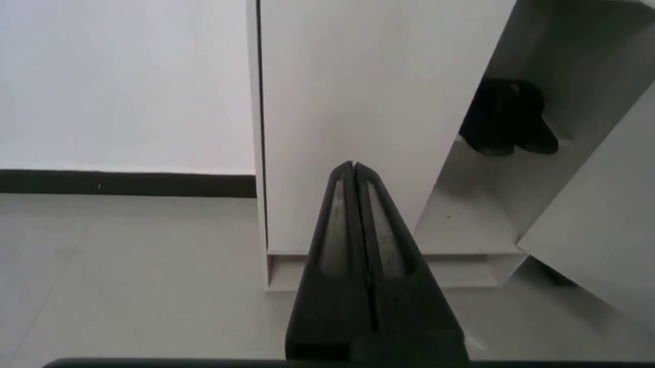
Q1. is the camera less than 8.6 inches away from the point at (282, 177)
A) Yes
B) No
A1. B

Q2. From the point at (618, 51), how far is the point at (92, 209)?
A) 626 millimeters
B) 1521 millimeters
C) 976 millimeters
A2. C

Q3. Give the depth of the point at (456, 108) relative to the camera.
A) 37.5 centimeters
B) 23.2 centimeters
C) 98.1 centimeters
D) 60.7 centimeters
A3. A

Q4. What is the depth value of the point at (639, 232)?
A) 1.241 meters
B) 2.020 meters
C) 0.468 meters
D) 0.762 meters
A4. C

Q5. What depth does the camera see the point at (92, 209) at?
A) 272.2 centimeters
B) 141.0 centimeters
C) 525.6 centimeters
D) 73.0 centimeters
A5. D

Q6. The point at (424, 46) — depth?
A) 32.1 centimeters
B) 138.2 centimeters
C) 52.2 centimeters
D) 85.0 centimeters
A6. A

